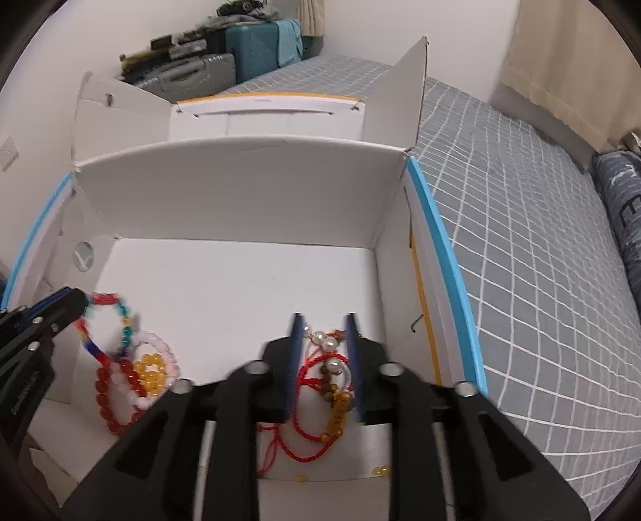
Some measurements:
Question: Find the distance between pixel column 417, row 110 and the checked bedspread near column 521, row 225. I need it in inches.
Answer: 13.6

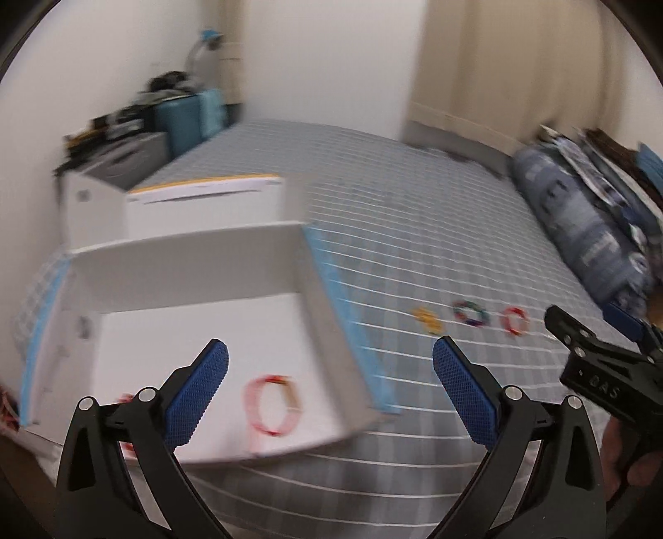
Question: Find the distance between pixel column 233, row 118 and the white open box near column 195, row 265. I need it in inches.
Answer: 49.5

